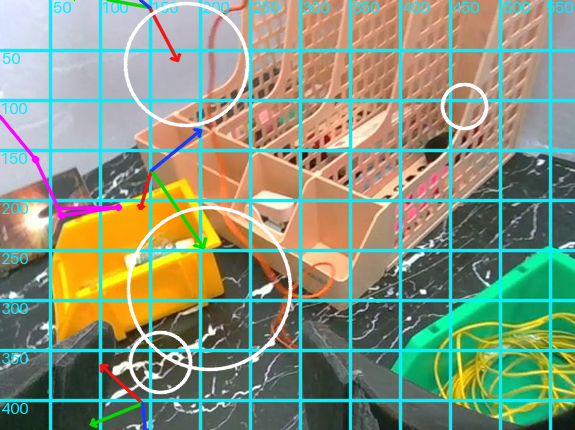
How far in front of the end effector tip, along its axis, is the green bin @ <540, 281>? 14.8 cm
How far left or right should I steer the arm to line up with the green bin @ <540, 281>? 24.8 cm right
